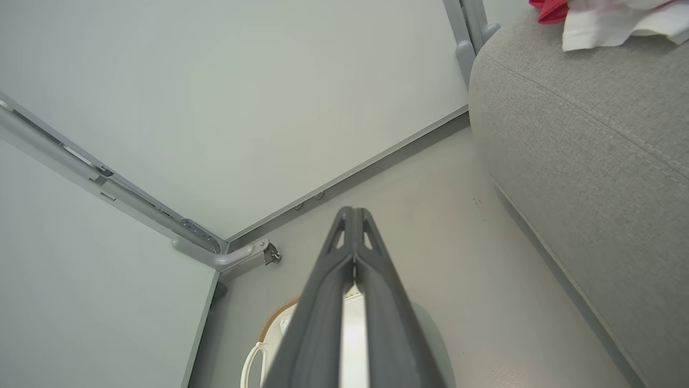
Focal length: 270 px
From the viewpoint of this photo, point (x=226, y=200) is 0.86 meters away.
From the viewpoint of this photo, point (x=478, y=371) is 0.41 meters away.
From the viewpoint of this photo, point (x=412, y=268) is 0.58 meters away.
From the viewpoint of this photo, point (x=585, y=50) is 0.24 meters away.
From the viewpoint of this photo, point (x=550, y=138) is 0.25 meters away.
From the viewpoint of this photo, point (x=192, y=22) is 0.55 meters away.
